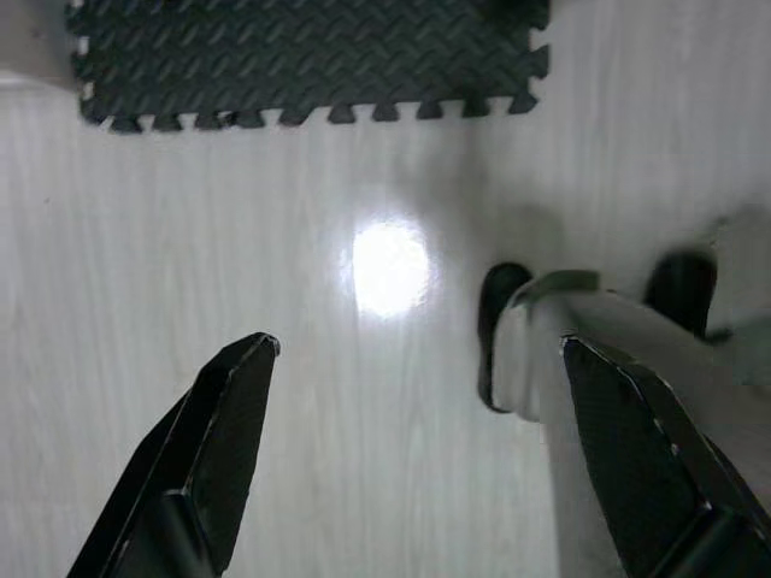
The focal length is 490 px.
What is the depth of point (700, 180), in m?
0.60
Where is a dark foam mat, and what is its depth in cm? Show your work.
Location: (300, 53)
Endpoints: (72, 66), (548, 66)
Apparent size = 548 - 72 = 476 px
True size ≈ 58.9 cm
Distance = focal length · true size / apparent size = 490 · 58.9 / 476 = 60.6 cm
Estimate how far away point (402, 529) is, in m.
0.73
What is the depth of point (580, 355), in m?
0.11
